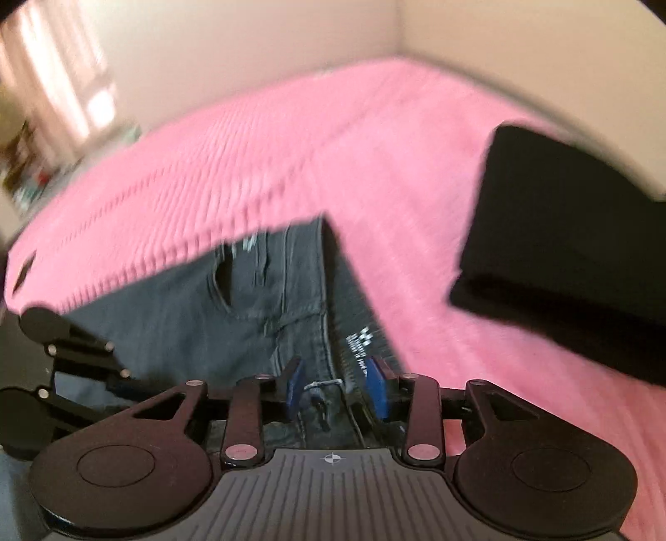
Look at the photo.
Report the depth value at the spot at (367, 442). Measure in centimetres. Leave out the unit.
15.5
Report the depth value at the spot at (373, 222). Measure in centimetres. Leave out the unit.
32.0
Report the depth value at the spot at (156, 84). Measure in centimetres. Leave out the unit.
89.2
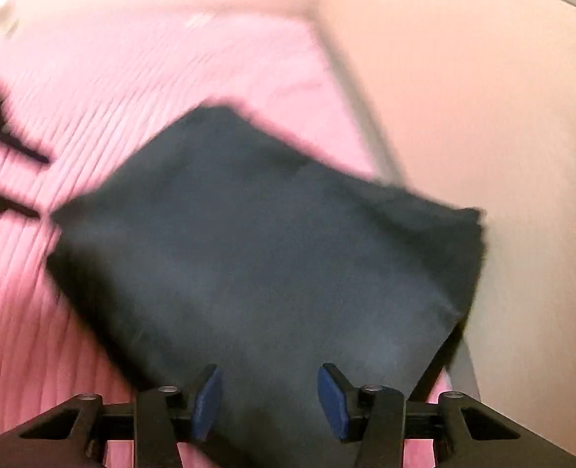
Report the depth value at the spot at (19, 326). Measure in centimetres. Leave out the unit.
24.7
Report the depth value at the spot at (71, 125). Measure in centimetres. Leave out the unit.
48.9
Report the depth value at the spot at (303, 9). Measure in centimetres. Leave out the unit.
121.1
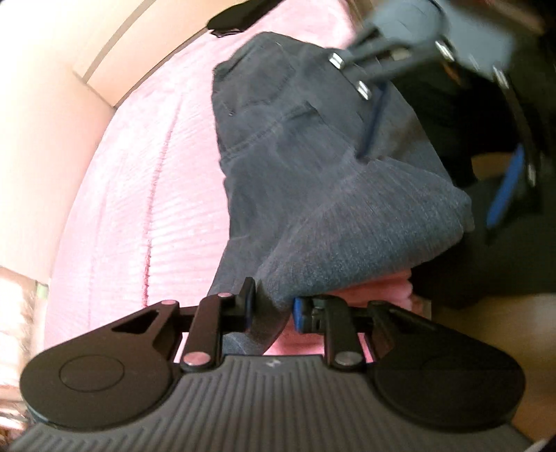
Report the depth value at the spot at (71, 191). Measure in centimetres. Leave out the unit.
100.4
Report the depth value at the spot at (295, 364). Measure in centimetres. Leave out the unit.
6.4
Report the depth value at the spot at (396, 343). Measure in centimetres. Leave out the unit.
6.8
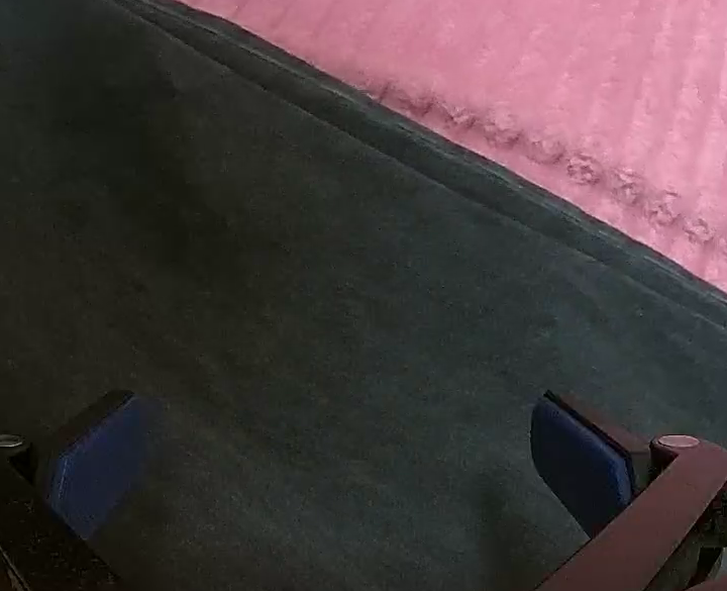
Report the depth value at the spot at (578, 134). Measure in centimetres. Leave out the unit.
27.7
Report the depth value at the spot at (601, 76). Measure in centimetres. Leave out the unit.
28.8
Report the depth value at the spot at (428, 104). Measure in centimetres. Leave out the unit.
27.1
